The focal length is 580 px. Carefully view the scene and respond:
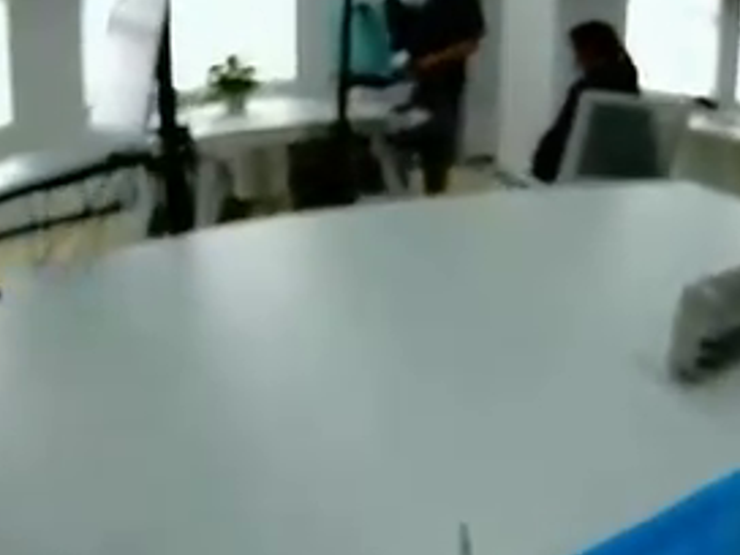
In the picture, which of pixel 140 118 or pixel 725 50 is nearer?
pixel 140 118

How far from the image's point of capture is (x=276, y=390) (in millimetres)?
357

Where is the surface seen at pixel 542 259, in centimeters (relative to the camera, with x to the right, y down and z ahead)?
(17.6, -2.0, 57.2)

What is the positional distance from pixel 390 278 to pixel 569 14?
12.803ft

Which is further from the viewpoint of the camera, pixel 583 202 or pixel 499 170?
pixel 499 170

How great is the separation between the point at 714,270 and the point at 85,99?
4553 mm

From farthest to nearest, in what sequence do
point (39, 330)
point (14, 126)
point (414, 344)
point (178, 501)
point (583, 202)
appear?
point (14, 126)
point (583, 202)
point (39, 330)
point (414, 344)
point (178, 501)

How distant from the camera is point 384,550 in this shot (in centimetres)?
23.0

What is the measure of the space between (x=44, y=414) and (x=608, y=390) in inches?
14.72

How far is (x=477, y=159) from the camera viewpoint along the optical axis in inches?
188.49

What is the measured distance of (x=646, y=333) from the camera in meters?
0.41

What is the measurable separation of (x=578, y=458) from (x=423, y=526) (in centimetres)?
9.6

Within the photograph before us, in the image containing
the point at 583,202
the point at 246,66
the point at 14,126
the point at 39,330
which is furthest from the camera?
the point at 14,126

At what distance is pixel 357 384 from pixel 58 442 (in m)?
0.20

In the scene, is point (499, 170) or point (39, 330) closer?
point (39, 330)

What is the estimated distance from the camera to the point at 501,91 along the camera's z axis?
433.2 centimetres

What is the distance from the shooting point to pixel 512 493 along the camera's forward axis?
0.850ft

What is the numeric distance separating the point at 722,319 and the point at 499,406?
0.16m

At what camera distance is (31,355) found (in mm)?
419

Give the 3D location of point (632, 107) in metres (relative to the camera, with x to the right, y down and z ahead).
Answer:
(0.771, -0.538, 1.568)

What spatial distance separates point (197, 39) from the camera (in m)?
4.01

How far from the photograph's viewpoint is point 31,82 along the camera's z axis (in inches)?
148.15

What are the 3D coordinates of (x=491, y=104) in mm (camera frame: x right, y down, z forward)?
(980, -1482, 4666)
